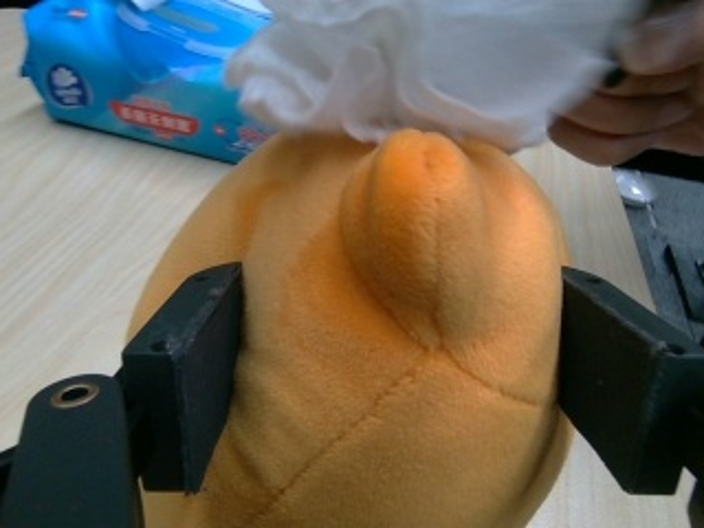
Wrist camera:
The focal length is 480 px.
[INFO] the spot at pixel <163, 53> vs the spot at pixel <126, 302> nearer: the spot at pixel <126, 302>
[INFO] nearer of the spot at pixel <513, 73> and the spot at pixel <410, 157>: the spot at pixel <410, 157>
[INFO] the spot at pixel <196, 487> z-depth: 70 mm
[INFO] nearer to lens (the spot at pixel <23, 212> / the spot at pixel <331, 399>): the spot at pixel <331, 399>
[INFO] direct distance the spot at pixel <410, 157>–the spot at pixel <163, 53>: 259 mm
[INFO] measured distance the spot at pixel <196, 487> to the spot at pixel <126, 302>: 169 mm
